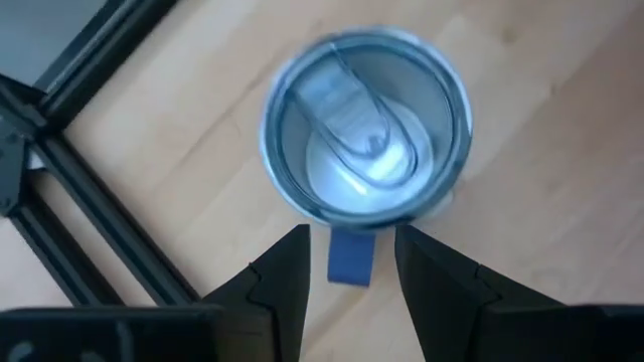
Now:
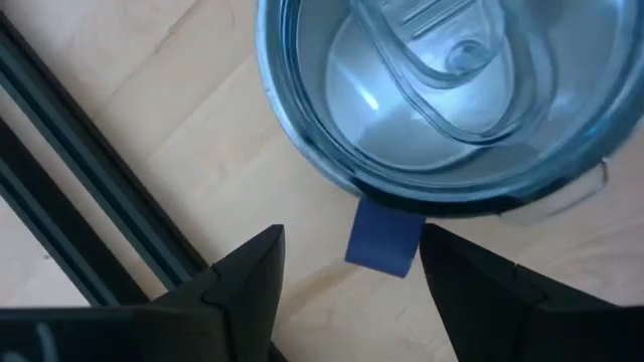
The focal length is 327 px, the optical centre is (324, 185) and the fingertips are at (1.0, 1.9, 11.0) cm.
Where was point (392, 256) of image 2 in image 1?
[358, 270]
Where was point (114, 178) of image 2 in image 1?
[146, 252]
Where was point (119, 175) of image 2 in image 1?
[150, 250]
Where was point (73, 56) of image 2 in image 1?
[126, 171]
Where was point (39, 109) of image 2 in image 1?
[94, 206]
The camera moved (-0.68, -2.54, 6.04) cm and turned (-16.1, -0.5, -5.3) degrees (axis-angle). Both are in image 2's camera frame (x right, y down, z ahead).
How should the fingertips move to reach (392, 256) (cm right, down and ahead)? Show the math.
Match in image 1: (358, 270)
Lens distortion: small
Corrected for the turn = (358, 270) rotated by (16.1, 0.5, 5.3) degrees = (356, 179)
Disparity in y = 179 - 256 = -77 px
Pixels from centre = 179 - 185 = -6 px
Depth = (focal length * move down - pixels from centre * move ahead) / disparity = (327 * (-2.54) - (-6) * 6.04) / (-77) = (-830.58 - (-36.24)) / (-77) = -794.34 / (-77) = 10.3 cm
Right of the camera = (x - centre x) * depth / focal length = (392 - 324) * 10.3 / 327 = 2.1 cm
Down from the camera = (y - centre y) * depth / focal length = (256 - 185) * 10.3 / 327 = 2.2 cm
Offset = (right, down, depth) - fingertips = (2.1, 2.2, 10.3) - (1.0, 1.9, 11.0) = (1.1, 0.3, -0.7) cm
Between the fingers? yes
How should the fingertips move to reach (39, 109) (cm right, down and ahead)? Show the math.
Match in image 1: (94, 206)
Lens distortion: small
Corrected for the turn = (94, 206) rotated by (16.1, 0.5, 5.3) degrees = (95, 91)
Disparity in x = 95 - 39 = 56 px
Pixels from centre = 95 - 324 = -229 px
Depth = (focal length * move right - pixels from centre * move ahead) / disparity = (327 * (-0.68) - (-229) * 6.04) / 56 = (-222.36 - (-1383.16)) / 56 = 1160.8 / 56 = 20.7 cm
Right of the camera: about -18.3 cm
Down from the camera: about -4.9 cm
Offset = (right, down, depth) - fingertips = (-18.3, -4.9, 20.7) - (1.0, 1.9, 11.0) = (-19.3, -6.8, 9.7) cm
Between the fingers? no
